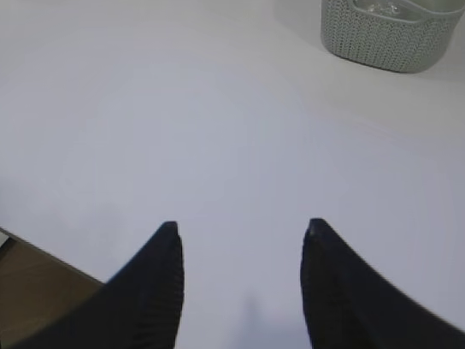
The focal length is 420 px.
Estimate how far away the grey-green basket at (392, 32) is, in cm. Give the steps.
Physical size ≈ 14.1 cm
Opposite edges: (321, 14), (462, 14)
Size in the image = 462 − 321 = 141 px
Depth = focal length × physical size ÷ size in the image = 420 × 14.1 ÷ 141 = 42.0 cm
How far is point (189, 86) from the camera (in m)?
0.469
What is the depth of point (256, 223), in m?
0.366
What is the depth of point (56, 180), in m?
0.390
